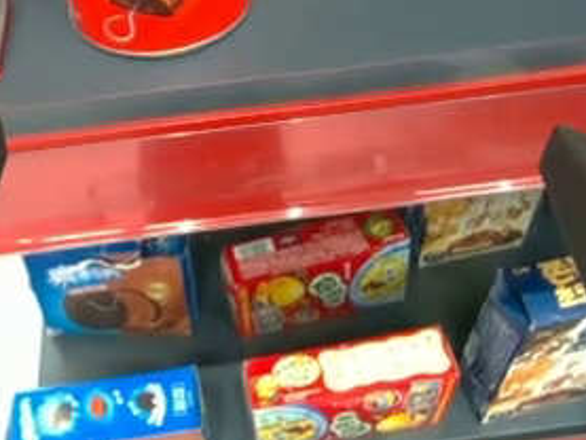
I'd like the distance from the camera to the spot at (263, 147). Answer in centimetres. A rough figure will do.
22 cm
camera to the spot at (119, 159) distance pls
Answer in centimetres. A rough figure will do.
21 cm
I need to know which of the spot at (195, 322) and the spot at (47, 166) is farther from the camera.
the spot at (195, 322)
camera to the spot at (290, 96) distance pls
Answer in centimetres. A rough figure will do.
22 cm
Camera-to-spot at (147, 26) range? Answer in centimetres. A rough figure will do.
22 cm
